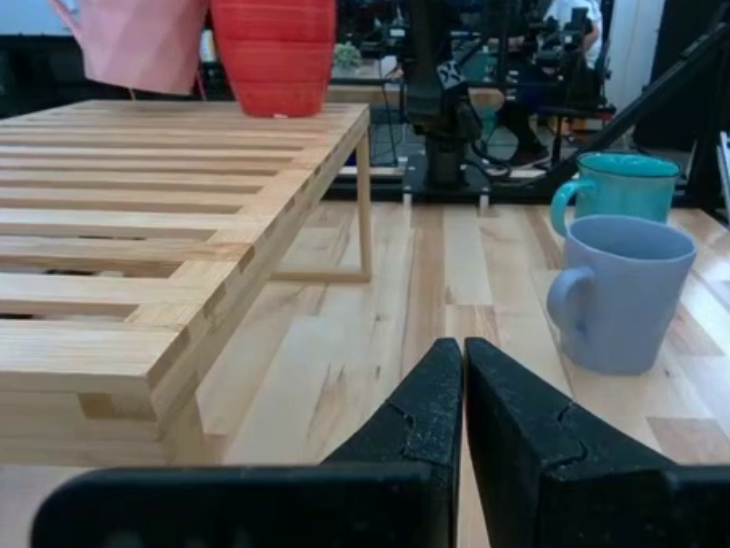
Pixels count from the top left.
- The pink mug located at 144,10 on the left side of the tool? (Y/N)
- Y
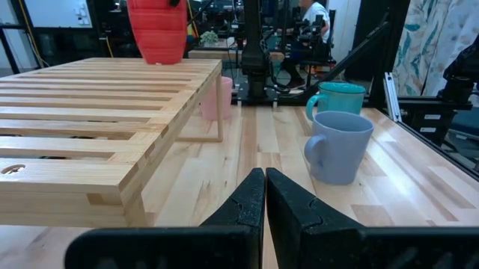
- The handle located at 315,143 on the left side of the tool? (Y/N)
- N
